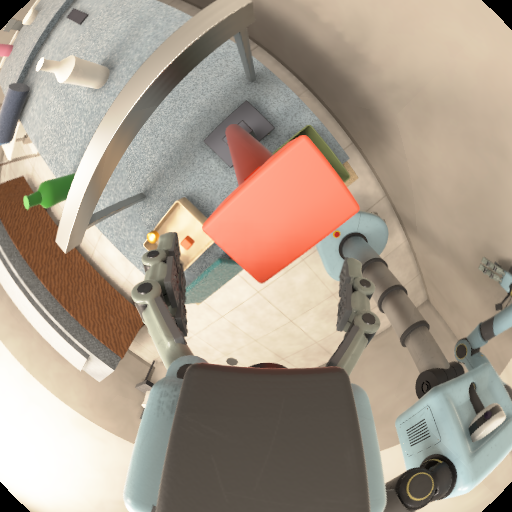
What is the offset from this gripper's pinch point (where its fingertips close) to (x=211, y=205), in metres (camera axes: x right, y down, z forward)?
(-0.120, -0.136, 0.366)

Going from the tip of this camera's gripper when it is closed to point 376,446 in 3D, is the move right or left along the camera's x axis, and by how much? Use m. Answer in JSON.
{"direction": "right", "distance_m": 0.027}

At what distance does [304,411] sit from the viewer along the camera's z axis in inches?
1.02

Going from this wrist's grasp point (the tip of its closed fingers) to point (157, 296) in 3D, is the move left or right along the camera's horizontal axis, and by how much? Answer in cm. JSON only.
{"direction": "left", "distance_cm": 4.8}

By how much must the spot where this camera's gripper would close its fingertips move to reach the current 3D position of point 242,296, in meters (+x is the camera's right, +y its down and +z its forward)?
(-0.118, 0.334, 1.550)

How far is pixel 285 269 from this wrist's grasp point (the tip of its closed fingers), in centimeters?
142.6

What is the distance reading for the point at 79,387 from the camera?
4.594 ft

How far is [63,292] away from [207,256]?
1639 mm

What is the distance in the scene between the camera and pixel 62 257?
131.6cm

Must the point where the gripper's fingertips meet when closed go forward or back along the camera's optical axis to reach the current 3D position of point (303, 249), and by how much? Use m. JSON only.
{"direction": "back", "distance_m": 0.071}

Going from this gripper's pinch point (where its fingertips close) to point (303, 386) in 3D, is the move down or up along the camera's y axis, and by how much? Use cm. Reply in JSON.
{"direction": "down", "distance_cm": 1.7}

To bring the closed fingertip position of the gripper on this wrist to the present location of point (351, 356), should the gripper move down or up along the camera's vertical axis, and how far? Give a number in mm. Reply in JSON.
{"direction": "down", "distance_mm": 38}

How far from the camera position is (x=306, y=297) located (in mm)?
1667

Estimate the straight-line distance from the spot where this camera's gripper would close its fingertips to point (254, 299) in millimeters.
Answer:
1599

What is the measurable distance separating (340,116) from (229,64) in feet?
2.92

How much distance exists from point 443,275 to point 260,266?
5.105 feet

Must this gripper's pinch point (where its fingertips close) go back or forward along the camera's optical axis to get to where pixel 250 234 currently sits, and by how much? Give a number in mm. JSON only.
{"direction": "back", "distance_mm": 73}

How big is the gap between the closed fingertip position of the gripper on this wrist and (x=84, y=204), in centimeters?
29.5

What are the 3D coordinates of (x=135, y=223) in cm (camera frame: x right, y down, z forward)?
(-36.5, -9.8, 54.4)

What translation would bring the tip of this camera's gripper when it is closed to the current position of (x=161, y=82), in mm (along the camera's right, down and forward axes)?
(-115, -209, 16)
